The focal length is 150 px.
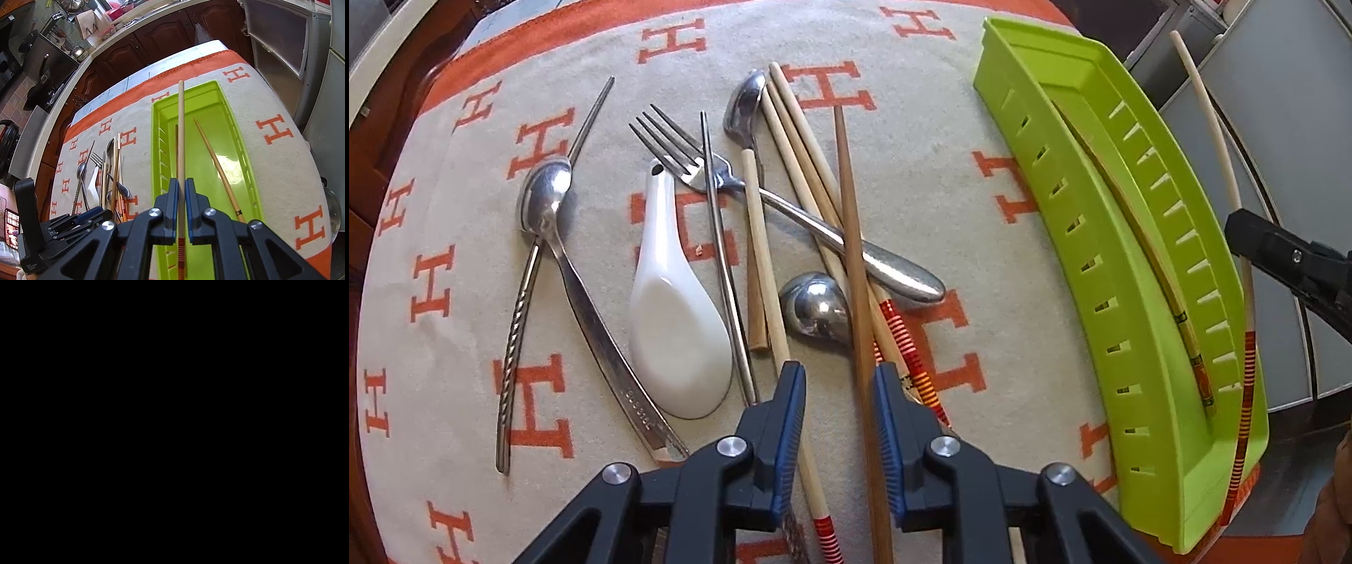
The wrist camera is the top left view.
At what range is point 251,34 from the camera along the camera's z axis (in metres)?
0.692

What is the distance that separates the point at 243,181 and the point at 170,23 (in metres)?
0.990

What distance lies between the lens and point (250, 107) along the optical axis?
224mm

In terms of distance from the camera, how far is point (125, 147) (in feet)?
1.004

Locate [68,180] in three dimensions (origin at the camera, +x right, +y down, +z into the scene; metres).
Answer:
(-0.315, 0.118, 0.362)

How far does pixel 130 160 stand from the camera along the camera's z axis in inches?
11.09

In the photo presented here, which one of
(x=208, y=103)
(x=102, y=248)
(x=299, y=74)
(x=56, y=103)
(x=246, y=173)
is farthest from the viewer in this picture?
(x=56, y=103)

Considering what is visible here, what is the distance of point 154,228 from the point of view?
0.071 m

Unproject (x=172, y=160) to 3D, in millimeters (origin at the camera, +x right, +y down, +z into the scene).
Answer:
(1, 32, 234)

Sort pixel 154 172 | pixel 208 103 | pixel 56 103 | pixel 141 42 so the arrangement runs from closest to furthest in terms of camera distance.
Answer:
1. pixel 154 172
2. pixel 208 103
3. pixel 56 103
4. pixel 141 42

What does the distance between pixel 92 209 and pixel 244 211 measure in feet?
0.782

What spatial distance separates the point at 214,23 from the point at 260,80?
2.694 feet

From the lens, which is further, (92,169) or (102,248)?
(92,169)

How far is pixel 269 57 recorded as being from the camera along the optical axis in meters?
0.676

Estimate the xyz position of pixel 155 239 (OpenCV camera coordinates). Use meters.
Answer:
(-0.009, 0.051, 0.066)

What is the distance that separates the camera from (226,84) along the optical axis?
0.888 ft

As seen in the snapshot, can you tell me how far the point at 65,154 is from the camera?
0.447 metres

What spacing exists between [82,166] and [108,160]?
3.74 inches

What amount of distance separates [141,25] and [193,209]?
3.400ft

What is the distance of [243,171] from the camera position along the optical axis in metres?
0.178

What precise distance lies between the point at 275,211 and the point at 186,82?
305 mm

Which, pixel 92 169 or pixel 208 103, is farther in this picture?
pixel 92 169
